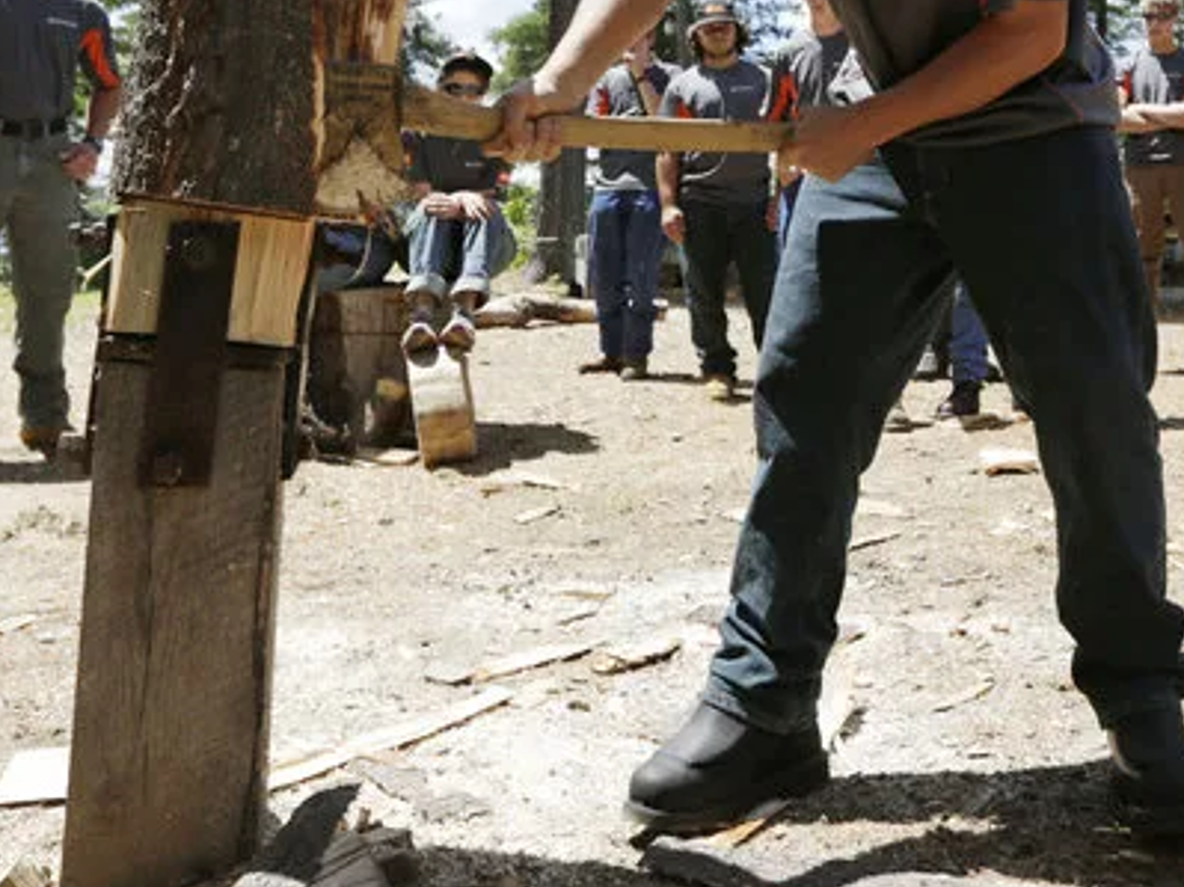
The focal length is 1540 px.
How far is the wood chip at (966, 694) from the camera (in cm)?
352.0
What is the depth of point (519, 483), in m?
6.367
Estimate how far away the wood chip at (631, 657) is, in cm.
376.6
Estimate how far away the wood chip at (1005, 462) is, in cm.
631.6
